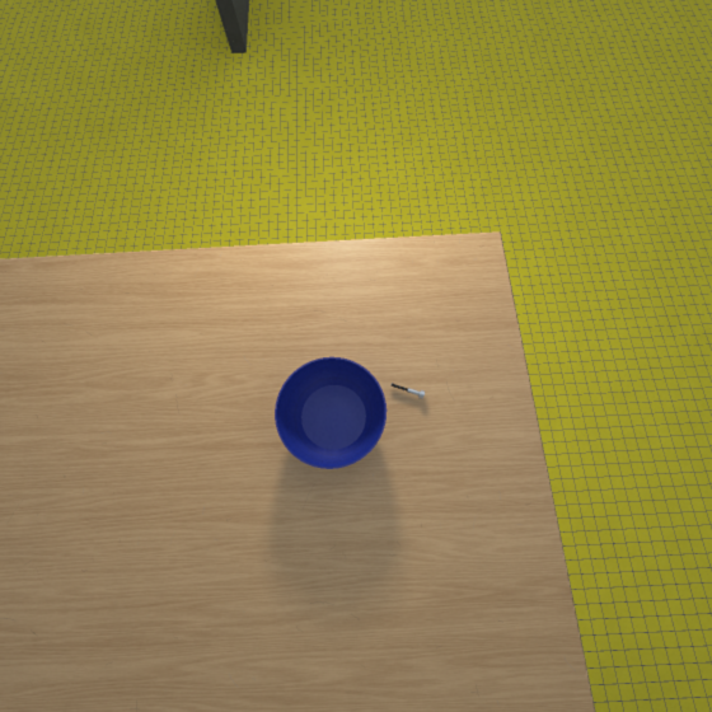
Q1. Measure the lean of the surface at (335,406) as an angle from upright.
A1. About 90 degrees

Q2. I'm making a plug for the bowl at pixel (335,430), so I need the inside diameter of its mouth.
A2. About 12.1 cm

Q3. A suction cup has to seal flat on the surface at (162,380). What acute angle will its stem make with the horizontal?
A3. About 90 degrees

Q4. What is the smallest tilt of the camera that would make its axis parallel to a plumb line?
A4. About 18 degrees

